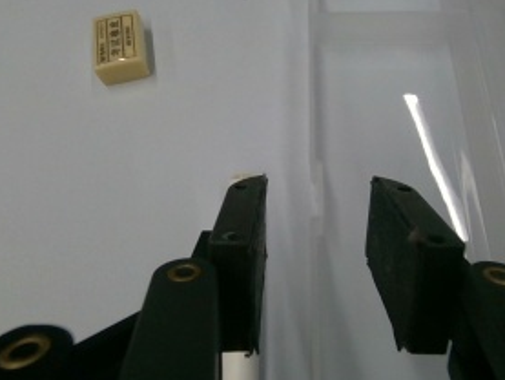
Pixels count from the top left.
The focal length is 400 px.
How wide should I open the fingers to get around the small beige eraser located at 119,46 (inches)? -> About 1.0 in
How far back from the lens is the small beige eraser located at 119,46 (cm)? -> About 18.5 cm
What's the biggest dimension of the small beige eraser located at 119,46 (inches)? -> About 1.4 in
